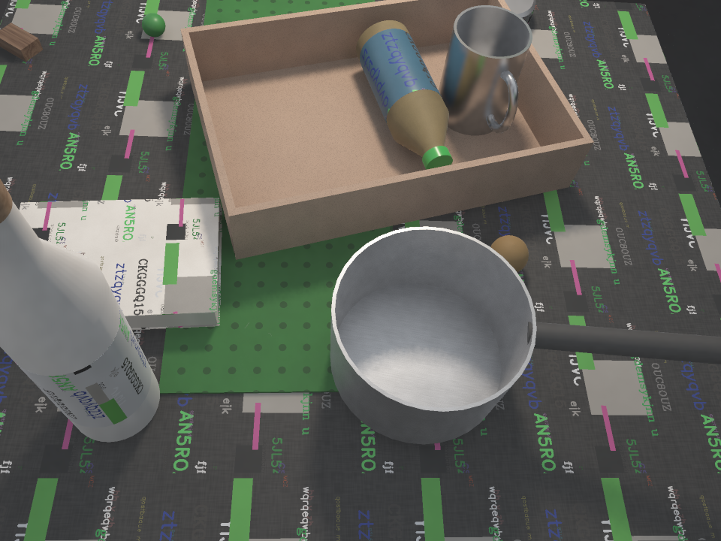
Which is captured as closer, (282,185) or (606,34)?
(282,185)

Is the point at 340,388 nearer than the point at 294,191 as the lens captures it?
Yes

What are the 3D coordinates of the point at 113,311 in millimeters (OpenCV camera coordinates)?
(-166, 27, 442)

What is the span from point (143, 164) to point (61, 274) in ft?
1.17

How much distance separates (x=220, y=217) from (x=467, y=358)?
29.1 cm

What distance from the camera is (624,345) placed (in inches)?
20.75

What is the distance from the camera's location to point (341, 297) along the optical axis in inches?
22.91

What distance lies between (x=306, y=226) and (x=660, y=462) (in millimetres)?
393

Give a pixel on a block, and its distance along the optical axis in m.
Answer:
[19, 42], 0.777 m

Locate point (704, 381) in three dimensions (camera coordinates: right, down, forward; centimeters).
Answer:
(33.3, 10.7, 63.6)

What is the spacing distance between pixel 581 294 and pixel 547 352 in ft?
0.26

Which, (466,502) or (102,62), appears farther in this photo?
(102,62)

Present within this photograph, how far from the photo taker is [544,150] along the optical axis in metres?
0.67

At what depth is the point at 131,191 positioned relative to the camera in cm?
70.0

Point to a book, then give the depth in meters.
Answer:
(145, 253), 0.625 meters

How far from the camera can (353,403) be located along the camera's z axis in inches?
22.44

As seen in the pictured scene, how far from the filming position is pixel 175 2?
0.86m

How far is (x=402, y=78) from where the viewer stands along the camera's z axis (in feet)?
2.35

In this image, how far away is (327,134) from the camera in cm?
75.4
